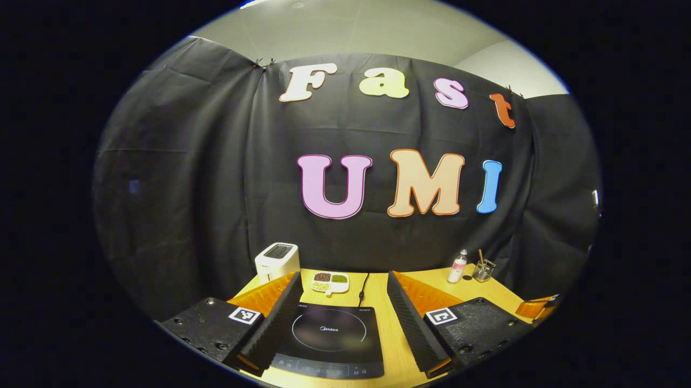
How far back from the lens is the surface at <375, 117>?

64.3 cm

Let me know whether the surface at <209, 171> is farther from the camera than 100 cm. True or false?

false

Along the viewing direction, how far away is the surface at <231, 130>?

62.2 cm

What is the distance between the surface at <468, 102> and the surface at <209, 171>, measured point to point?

125.7 cm

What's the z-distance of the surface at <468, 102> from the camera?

56.6 cm

